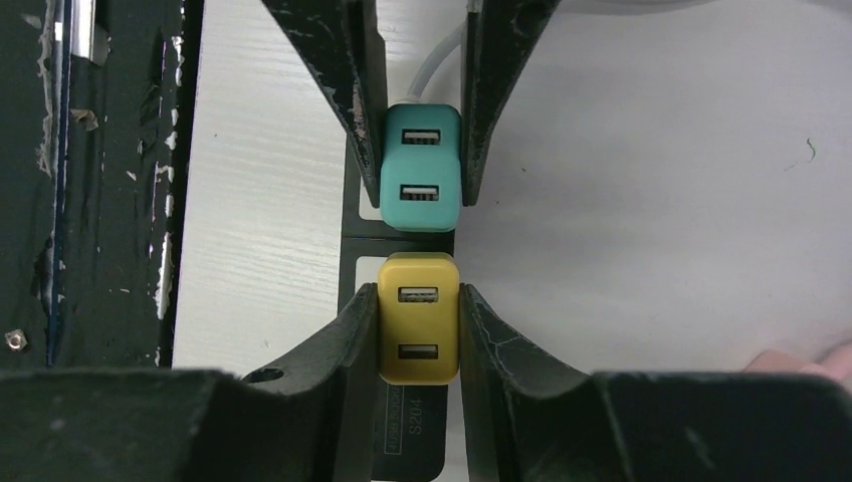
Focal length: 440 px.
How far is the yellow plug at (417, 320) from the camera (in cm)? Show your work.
Physical size ≈ 4.1 cm
Edge pixels: (416, 384), (419, 253)
Size in the image = √((419 − 416)² + (384 − 253)²) = 131 px
Distance = focal length × physical size ÷ size in the image = 440 × 4.1 ÷ 131 = 13.8 cm
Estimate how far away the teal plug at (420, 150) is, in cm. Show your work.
Physical size ≈ 4.1 cm
Edge pixels: (420, 104), (420, 231)
Size in the image = 231 − 104 = 127 px
Distance = focal length × physical size ÷ size in the image = 440 × 4.1 ÷ 127 = 14.2 cm
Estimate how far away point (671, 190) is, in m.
0.213
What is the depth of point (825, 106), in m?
0.205
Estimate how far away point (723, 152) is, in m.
0.210
